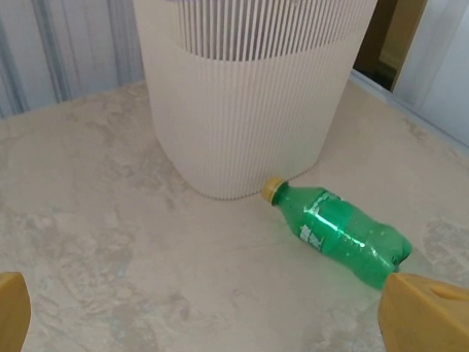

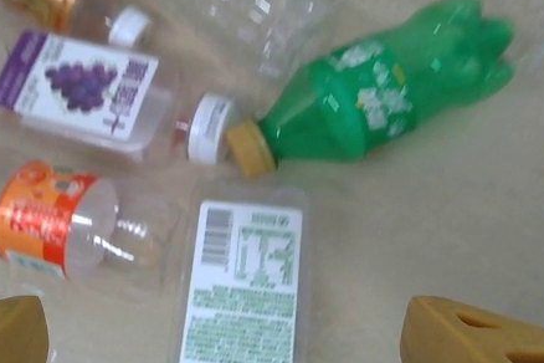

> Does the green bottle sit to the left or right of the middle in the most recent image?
right
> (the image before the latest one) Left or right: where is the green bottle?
right
